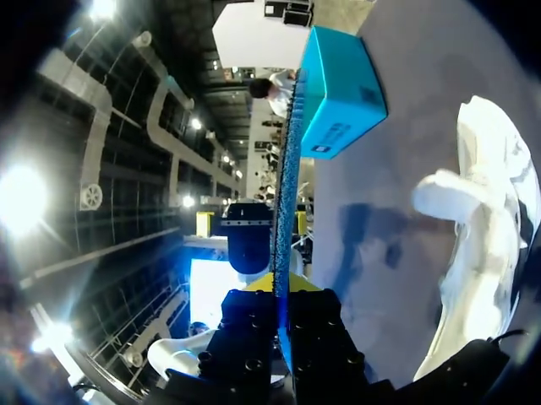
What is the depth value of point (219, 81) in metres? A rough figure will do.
~6.0m

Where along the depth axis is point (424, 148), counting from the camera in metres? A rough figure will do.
~0.2m

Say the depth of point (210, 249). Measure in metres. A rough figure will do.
~6.5m

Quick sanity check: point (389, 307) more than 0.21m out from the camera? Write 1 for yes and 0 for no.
1

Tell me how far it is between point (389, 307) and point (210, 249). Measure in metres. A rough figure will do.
~7.0m

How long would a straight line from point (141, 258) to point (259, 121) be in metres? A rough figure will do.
~7.1m

